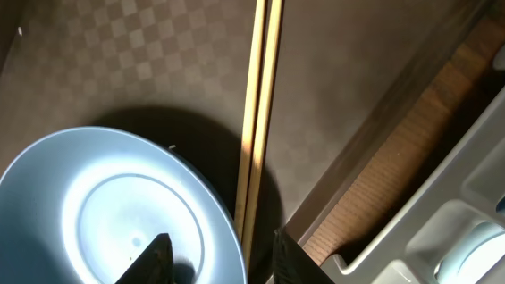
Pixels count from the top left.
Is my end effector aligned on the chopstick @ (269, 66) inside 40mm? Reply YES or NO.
NO.
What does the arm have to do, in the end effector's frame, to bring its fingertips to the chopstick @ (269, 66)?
Right 29mm, then up 41mm, then forward 134mm.
